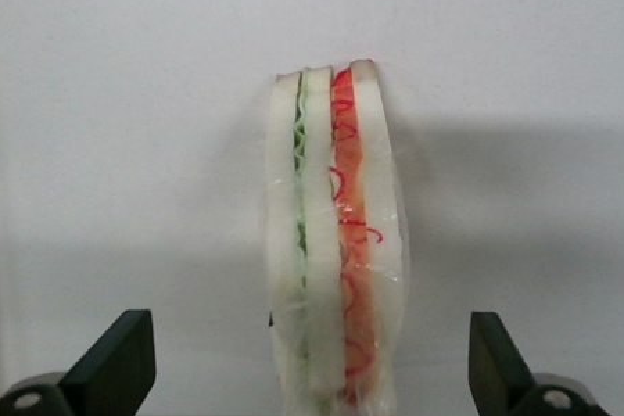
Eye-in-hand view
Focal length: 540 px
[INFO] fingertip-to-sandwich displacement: Right by 0.004 metres, up by 0.010 metres, forward by 0.030 metres
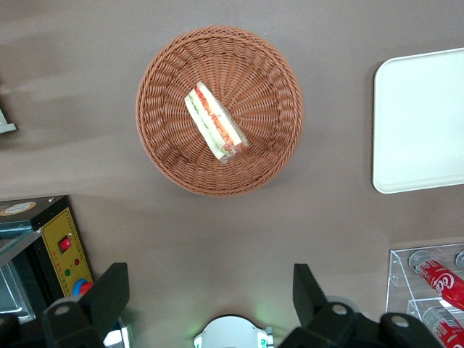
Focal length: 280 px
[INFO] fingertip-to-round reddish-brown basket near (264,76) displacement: Right by 0.070 metres, up by 0.175 metres, forward by 0.377 metres
